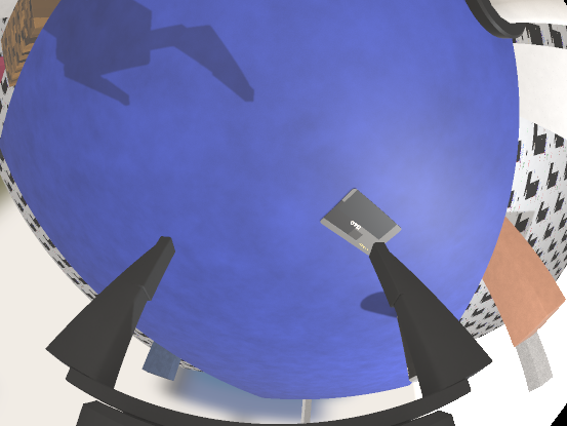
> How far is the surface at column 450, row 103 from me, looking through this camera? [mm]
Approximately 148mm.
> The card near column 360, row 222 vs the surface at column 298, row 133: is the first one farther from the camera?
Yes.
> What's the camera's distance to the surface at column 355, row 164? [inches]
The surface at column 355, row 164 sits about 7.7in away.
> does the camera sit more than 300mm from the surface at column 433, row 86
No.
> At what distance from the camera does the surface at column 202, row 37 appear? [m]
Somewhere near 0.136m.
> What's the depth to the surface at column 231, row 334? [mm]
The surface at column 231, row 334 sits about 435mm away.
